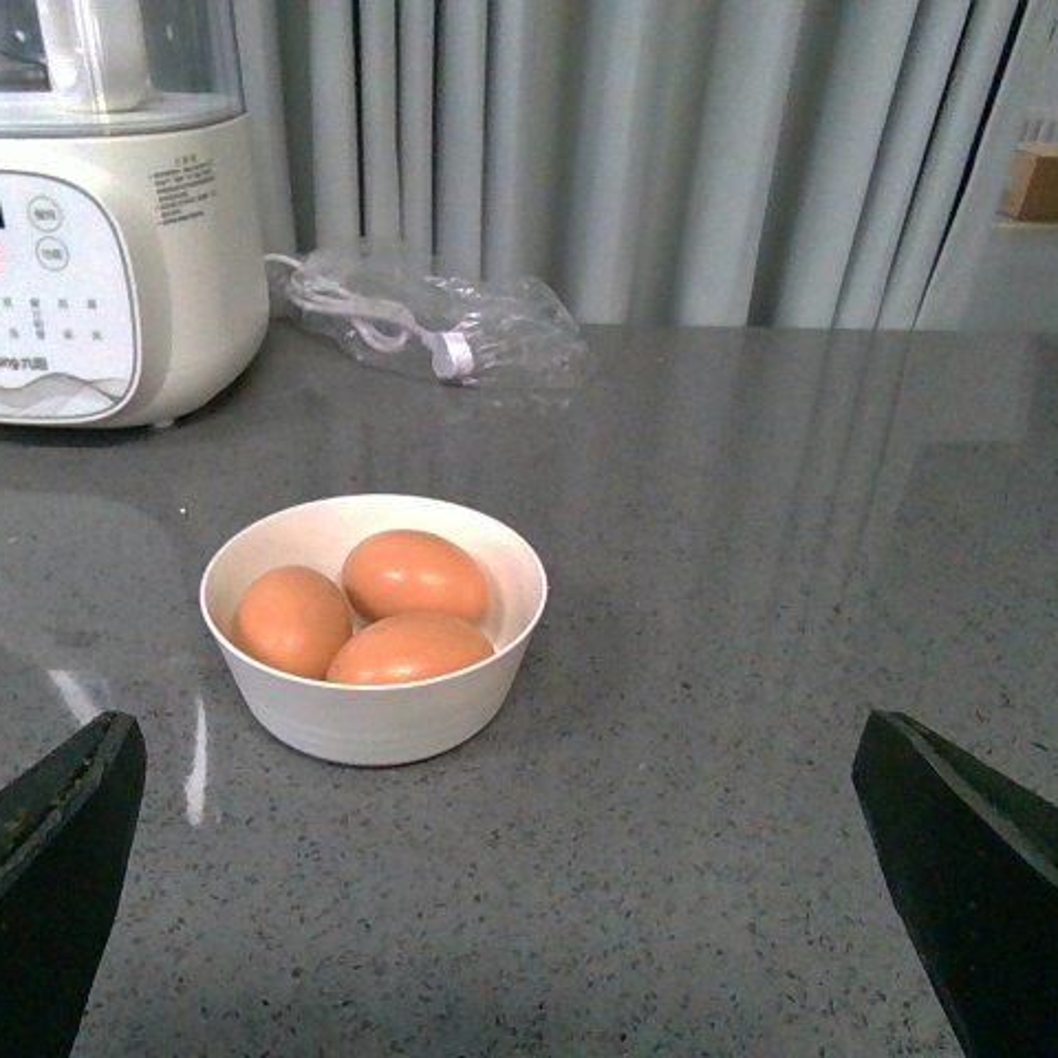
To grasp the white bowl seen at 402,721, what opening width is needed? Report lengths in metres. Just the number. 0.109
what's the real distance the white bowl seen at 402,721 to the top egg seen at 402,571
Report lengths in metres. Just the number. 0.068
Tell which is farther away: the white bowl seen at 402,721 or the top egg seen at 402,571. top egg
